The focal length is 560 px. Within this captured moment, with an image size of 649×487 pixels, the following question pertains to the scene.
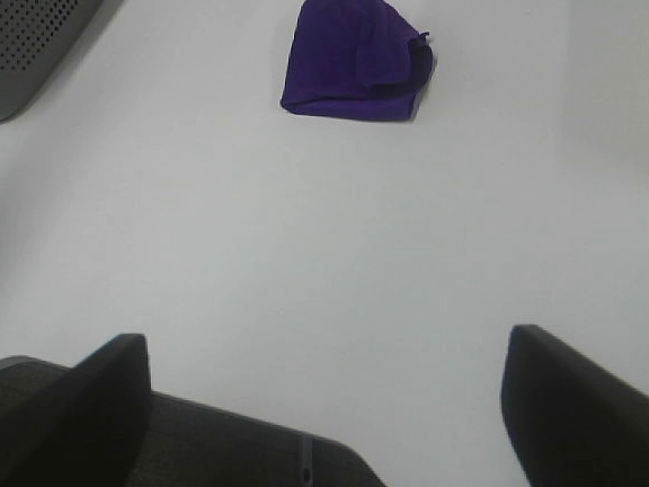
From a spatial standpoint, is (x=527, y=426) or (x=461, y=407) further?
(x=461, y=407)

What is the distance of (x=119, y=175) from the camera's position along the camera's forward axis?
24.02 inches

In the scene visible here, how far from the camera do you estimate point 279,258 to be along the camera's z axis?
1.701 feet

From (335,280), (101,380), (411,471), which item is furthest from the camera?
(335,280)

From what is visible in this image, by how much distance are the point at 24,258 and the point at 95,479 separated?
55.2 cm

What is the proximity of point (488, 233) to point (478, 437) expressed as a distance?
0.556 ft

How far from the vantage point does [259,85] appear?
637mm

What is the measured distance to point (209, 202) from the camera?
568 mm

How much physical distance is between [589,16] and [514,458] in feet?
1.490

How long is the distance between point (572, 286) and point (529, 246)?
0.047 m

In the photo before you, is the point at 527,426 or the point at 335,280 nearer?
the point at 527,426

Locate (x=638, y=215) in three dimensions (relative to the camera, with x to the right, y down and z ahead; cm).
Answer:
(25.9, -2.3, 47.1)

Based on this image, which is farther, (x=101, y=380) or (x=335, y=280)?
(x=335, y=280)

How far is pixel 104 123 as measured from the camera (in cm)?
65.5

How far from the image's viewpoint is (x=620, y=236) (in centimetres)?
46.5

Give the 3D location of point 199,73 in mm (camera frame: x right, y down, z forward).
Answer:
(-148, -202, 665)

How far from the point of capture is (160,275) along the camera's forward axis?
534 mm

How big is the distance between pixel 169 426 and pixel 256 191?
0.232m

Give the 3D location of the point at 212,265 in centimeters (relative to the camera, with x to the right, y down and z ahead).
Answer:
(-10.5, 2.1, 52.9)

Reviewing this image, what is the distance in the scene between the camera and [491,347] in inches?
17.34

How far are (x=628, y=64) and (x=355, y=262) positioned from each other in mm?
331

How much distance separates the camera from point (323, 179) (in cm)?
55.4

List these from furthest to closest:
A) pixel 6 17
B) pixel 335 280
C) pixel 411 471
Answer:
pixel 6 17 → pixel 335 280 → pixel 411 471
